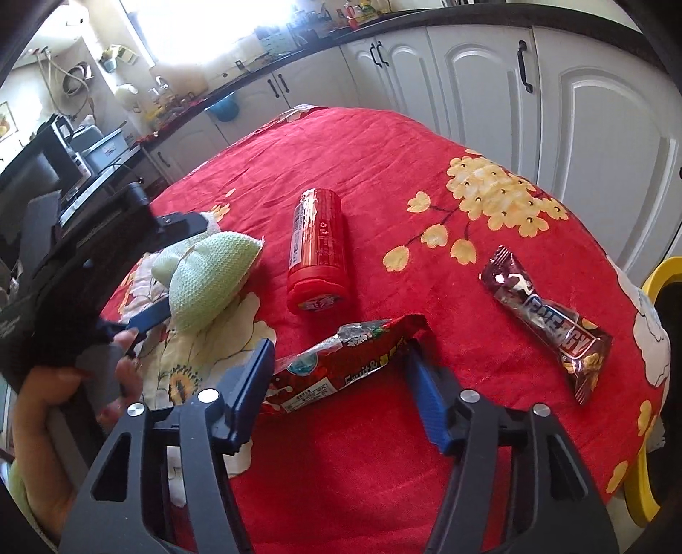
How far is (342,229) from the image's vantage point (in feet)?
0.557

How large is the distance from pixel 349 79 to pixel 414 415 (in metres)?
1.642

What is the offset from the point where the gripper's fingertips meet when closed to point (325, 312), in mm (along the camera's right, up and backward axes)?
(-8, 19, -14)

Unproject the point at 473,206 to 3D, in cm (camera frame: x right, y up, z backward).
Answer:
(8.4, 4.6, -14.4)

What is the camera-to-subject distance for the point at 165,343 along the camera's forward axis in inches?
6.90

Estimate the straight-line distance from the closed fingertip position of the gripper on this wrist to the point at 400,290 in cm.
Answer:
4.5

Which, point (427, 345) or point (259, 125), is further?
point (259, 125)

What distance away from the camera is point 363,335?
0.100 meters

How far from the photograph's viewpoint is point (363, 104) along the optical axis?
4.348 feet

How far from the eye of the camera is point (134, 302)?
23.0 cm

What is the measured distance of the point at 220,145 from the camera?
4.098ft

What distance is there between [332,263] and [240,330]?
74 mm

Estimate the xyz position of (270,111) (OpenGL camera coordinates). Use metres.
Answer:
(-0.386, 0.942, -1.214)

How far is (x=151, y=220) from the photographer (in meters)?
0.112

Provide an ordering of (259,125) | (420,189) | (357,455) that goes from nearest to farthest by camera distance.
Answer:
(357,455)
(420,189)
(259,125)

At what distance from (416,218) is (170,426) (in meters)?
0.168

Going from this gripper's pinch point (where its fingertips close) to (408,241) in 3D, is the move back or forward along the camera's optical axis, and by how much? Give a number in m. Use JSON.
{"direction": "forward", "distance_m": 0.024}

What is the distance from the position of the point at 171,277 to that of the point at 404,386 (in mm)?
189

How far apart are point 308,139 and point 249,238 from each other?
0.210 metres

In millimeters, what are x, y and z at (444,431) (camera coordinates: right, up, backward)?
(31, -45, -63)

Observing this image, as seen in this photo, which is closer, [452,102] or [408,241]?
[408,241]

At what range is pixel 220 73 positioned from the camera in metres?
1.310

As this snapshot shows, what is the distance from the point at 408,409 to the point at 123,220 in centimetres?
16.2

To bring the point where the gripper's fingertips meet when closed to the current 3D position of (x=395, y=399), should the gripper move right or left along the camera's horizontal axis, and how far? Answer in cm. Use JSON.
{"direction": "right", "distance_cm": 2.4}

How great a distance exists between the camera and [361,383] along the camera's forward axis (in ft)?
0.375

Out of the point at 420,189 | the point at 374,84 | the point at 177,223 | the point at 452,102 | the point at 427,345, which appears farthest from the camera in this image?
the point at 374,84

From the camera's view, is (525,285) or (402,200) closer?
(525,285)
